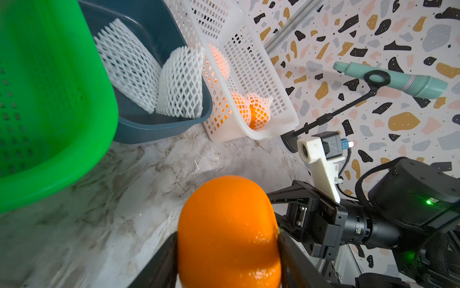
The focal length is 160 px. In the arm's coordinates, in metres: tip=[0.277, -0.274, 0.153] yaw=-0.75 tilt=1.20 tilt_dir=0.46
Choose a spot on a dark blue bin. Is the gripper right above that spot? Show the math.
Dark blue bin: pixel (146, 16)
Where the gripper would land: (227, 241)
Gap right in the picture ≈ -0.100 m
Gap up in the picture ≈ 0.321 m
Picture right, in the arm's axes = (cos(yaw), sin(yaw)) = (cos(-0.75), sin(-0.75)) = (0.732, -0.682)
Picture up, in the arm's axes = (-sin(yaw), cos(yaw)) = (0.682, 0.732)
Move = gap right · picture right + gap up · picture up = -0.100 · (0.732, -0.682) + 0.321 · (0.682, 0.732) = (0.146, 0.303) m
Goal = tip + move = (0.277, -0.274) + (0.146, 0.303) = (0.423, 0.029) m
Length of the move = √(0.146² + 0.303²) = 0.336 m
Lined up (within 0.02 m)? 0.336 ≥ 0.02, so no
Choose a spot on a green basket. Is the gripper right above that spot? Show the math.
Green basket: pixel (43, 34)
Where the gripper would land: (227, 241)
Gap right in the picture ≈ -0.144 m
Gap up in the picture ≈ 0.138 m
Picture right, in the arm's axes = (cos(yaw), sin(yaw)) = (cos(-0.75), sin(-0.75)) = (0.732, -0.682)
Picture up, in the arm's axes = (-sin(yaw), cos(yaw)) = (0.682, 0.732)
Move = gap right · picture right + gap up · picture up = -0.144 · (0.732, -0.682) + 0.138 · (0.682, 0.732) = (-0.011, 0.199) m
Goal = tip + move = (0.277, -0.274) + (-0.011, 0.199) = (0.266, -0.075) m
Length of the move = √((-0.011)² + 0.199²) = 0.199 m
Lined up (within 0.02 m)? 0.199 ≥ 0.02, so no
